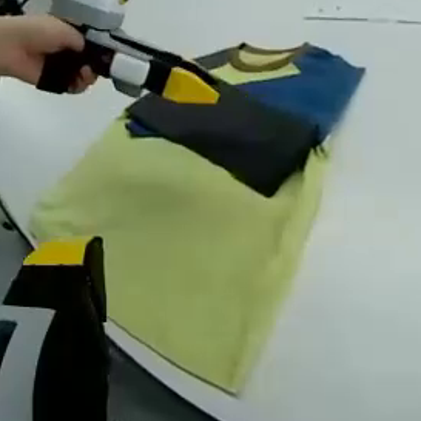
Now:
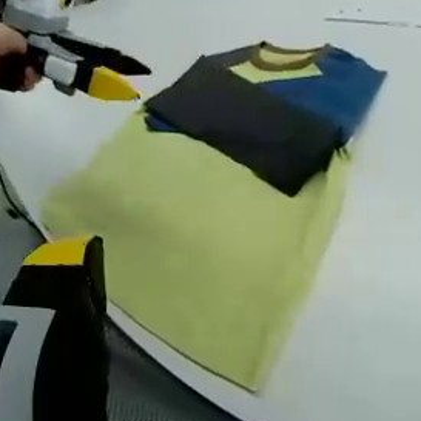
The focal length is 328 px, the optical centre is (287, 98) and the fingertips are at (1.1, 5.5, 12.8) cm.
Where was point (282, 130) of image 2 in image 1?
[263, 131]
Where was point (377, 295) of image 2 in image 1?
[358, 294]
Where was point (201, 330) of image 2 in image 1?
[180, 332]
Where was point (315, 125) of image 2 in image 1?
[292, 125]
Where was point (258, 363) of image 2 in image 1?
[238, 364]
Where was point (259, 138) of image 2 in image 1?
[239, 139]
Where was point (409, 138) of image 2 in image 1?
[388, 134]
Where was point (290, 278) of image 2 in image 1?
[269, 278]
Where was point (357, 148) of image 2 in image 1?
[334, 146]
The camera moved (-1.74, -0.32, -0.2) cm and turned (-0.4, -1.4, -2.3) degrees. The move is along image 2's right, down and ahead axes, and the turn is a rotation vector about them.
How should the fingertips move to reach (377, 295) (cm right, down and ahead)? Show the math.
Match in image 1: (358, 294)
Lens distortion: too large to triangulate
Estimated depth ≈ 21.3 cm
Right of the camera ≈ 6.9 cm
Down from the camera ≈ 15.2 cm
From the fingertips = (right, down, depth) − fingertips = (6.9, 15.2, 21.3) − (1.1, 5.5, 12.8) = (5.8, 9.7, 8.5) cm
Between the fingers? no
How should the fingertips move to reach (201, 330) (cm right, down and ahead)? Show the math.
Match in image 1: (180, 332)
Lens distortion: too large to triangulate
Estimated depth ≈ 21.1 cm
Right of the camera ≈ -7.0 cm
Down from the camera ≈ 19.0 cm
From the fingertips = (right, down, depth) − fingertips = (-7.0, 19.0, 21.1) − (1.1, 5.5, 12.8) = (-8.1, 13.5, 8.3) cm
Between the fingers? no
